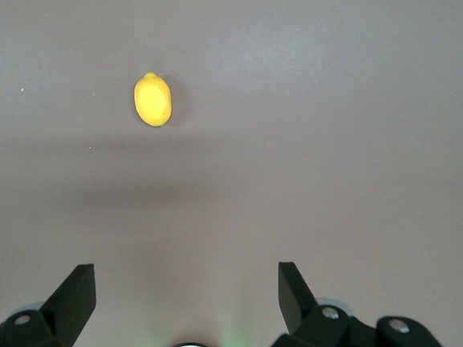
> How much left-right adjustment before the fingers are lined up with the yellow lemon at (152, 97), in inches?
Left 2.9 inches
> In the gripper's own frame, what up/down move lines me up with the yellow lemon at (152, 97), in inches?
Up 4.5 inches
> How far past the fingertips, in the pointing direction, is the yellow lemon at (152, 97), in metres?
0.359 metres
